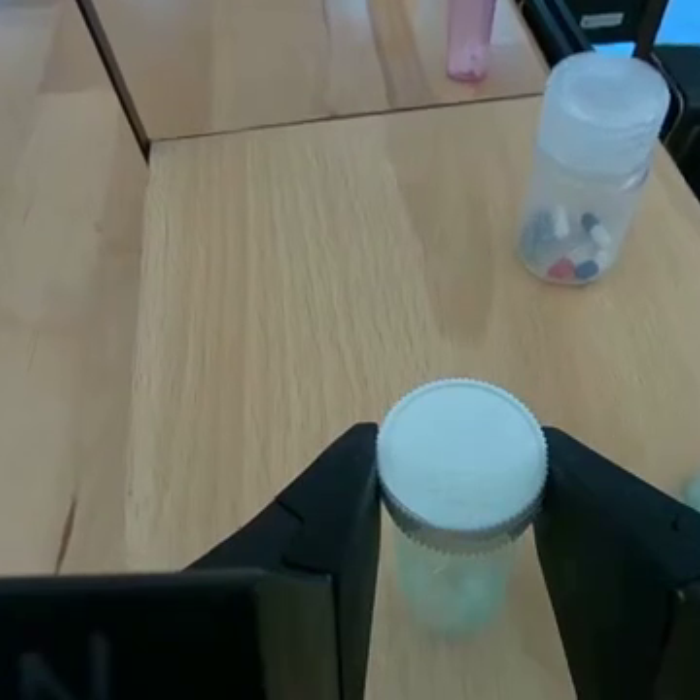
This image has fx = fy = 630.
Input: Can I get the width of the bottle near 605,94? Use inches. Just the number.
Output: 1.2
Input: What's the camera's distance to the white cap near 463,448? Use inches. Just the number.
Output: 3.9
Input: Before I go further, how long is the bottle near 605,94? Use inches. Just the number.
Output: 2.6
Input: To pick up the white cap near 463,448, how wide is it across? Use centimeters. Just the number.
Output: 2.6
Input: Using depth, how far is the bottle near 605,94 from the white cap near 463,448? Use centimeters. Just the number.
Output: 11.3
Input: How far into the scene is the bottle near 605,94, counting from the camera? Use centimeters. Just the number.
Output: 16.3
